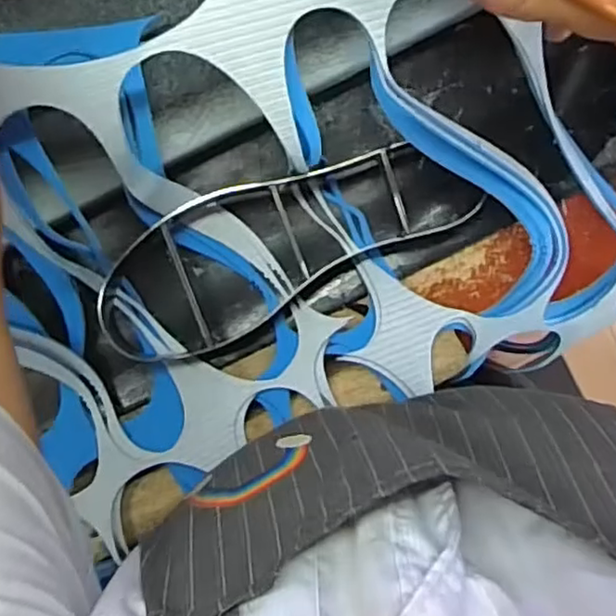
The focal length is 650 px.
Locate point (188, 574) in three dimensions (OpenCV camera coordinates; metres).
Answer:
(-0.045, 0.101, 0.244)

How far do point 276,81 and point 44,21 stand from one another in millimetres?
171

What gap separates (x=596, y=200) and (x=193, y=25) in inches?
11.20

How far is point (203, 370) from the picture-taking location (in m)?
0.468

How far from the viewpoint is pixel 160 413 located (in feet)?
1.532

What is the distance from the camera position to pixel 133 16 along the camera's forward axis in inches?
16.93

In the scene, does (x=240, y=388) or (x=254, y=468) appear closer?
(x=254, y=468)

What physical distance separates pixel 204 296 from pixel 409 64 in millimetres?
232

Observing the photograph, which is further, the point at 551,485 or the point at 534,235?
the point at 534,235

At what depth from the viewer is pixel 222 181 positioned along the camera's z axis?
19.18 inches

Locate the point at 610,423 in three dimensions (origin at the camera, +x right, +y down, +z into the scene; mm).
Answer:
(137, 52, 292)

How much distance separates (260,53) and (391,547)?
28.3 centimetres

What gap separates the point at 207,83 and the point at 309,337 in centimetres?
18.7

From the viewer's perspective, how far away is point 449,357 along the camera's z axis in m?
0.461

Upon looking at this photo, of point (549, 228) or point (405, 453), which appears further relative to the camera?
point (549, 228)

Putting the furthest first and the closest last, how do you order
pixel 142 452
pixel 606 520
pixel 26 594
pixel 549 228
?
1. pixel 142 452
2. pixel 549 228
3. pixel 606 520
4. pixel 26 594

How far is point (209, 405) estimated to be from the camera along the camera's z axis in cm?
46.0

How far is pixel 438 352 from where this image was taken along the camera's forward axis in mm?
460

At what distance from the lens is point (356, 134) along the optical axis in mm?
483

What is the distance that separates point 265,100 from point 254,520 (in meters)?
0.244

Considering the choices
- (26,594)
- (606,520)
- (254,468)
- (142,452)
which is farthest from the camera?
(142,452)

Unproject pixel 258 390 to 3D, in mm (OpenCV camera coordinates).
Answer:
(-35, 58, 460)

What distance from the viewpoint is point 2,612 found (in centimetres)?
19.7
